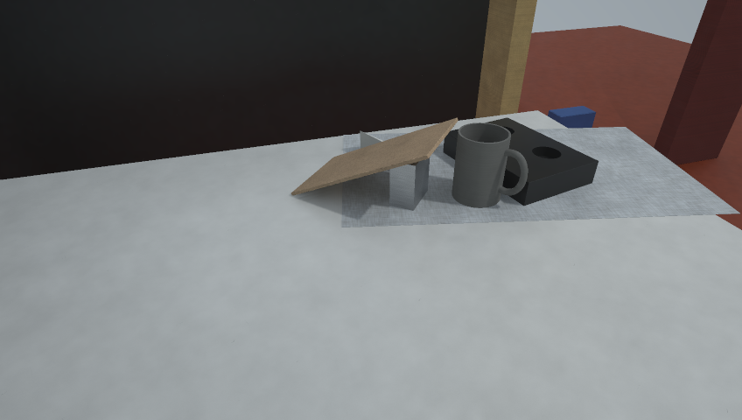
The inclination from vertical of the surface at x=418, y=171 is 0°.
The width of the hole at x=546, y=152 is 46mm.
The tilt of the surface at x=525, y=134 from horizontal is 0°.
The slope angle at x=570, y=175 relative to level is 89°.
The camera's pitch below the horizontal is 33°.
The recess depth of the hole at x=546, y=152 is 17mm.
